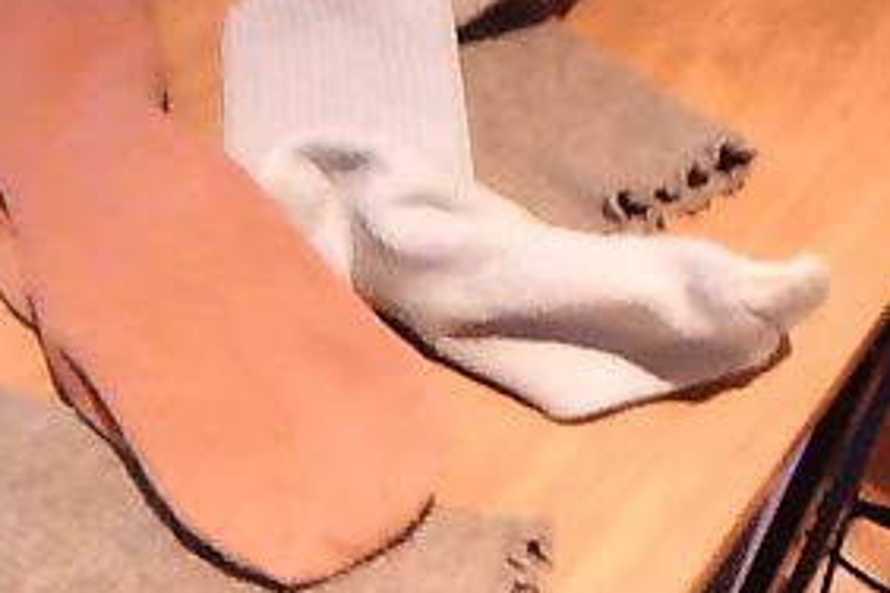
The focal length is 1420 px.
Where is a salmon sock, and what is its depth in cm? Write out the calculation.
Pixel: (266, 405)
Opposite edges: (18, 307), (230, 163)
Size in pixels = sqrt((230 - 18)^2 + (307 - 163)^2) = 256 px
Actual size: about 5.7 cm
Distance from the camera = focal length * actual size / size in pixels = 1420 * 5.7 / 256 = 31.6 cm
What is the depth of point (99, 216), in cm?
33.1
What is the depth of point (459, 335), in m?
0.344
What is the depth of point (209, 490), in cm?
29.5
